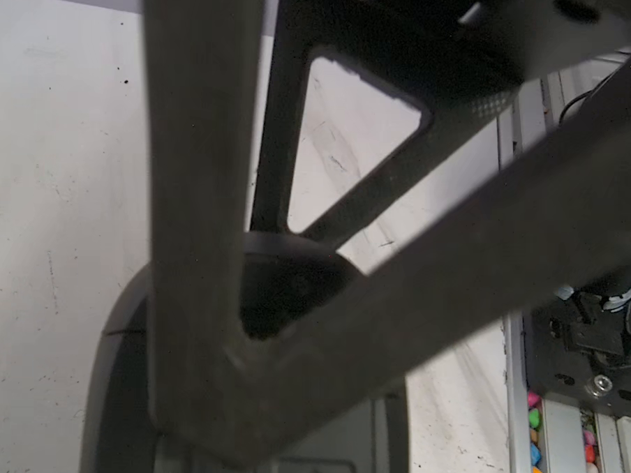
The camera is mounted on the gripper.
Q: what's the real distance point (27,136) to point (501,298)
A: 45.1cm.
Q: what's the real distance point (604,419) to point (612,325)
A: 6.0cm.
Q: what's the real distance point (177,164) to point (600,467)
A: 32.3cm.
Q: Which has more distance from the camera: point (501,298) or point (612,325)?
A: Point (612,325).
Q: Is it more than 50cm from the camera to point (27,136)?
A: No.
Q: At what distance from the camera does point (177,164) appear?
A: 4.6cm.
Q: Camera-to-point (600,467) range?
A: 28.3cm.
